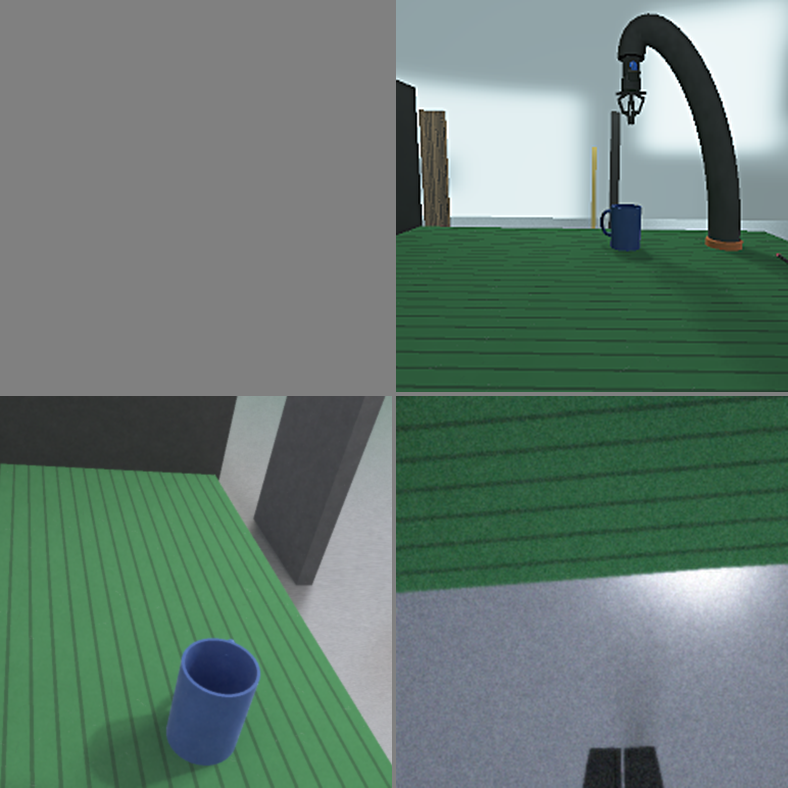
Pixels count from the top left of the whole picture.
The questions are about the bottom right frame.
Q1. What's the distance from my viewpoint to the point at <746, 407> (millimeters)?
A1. 387 millimeters

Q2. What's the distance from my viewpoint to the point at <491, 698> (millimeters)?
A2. 1499 millimeters

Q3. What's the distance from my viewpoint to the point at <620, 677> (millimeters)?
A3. 1435 millimeters

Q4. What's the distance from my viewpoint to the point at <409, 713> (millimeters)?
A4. 1543 millimeters

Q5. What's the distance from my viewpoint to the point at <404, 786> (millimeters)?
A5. 1681 millimeters

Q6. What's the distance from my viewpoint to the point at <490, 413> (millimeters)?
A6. 405 millimeters

